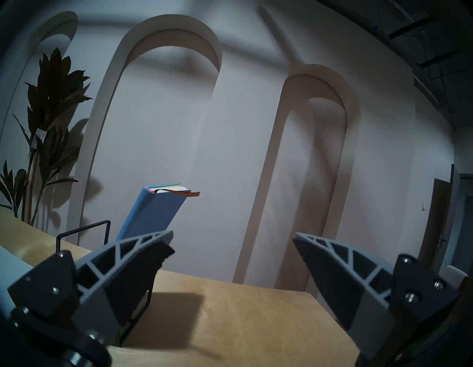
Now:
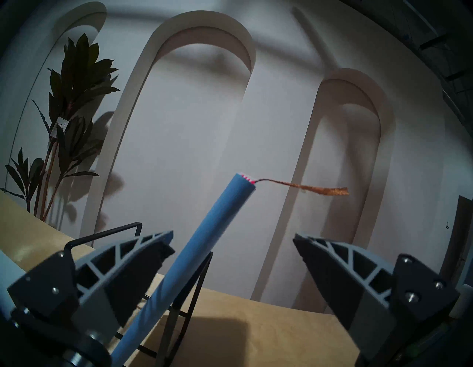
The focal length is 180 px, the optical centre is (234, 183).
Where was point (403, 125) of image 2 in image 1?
[368, 115]
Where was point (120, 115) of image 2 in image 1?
[94, 121]
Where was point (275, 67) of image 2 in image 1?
[241, 67]
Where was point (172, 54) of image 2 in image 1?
[142, 58]
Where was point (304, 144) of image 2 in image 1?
[273, 139]
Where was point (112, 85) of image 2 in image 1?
[85, 93]
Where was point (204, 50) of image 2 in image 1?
[173, 52]
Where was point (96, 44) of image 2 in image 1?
[68, 57]
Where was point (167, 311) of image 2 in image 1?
hidden
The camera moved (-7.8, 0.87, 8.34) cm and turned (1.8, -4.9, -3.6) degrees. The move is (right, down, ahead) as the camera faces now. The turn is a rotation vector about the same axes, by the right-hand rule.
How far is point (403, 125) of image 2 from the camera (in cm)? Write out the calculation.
In image 1: (368, 115)
Lens distortion: too large to triangulate
Estimated depth ≈ 129.5 cm
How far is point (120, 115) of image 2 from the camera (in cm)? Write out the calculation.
In image 1: (94, 121)
Lens distortion: too large to triangulate
Estimated depth ≈ 117.7 cm
